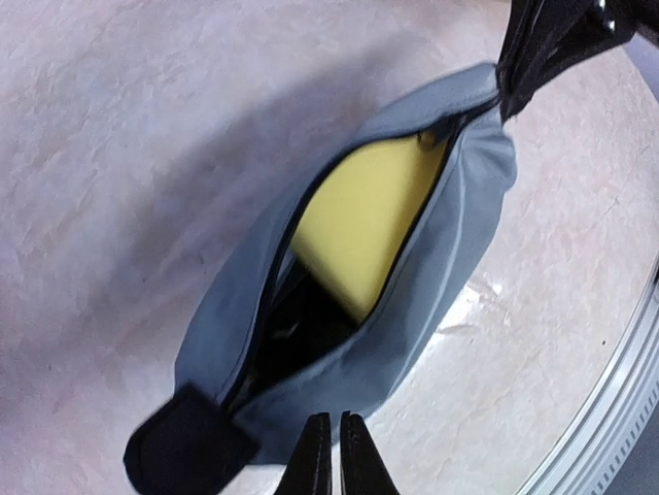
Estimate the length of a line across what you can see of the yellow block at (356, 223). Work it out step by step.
Real size: about 5.5 cm
Edge pixels: (325, 288), (397, 139)
Apparent size = sqrt((397 - 325)^2 + (288 - 139)^2) = 165 px
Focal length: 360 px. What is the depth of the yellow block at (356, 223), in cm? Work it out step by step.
Depth = focal length * real size / apparent size = 360 * 5.5 / 165 = 12.0 cm
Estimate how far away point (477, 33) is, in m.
0.263
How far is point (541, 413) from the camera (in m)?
0.237
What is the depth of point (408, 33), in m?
0.247
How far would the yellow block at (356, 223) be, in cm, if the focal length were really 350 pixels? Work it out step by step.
Depth = focal length * real size / apparent size = 350 * 5.5 / 165 = 11.7 cm
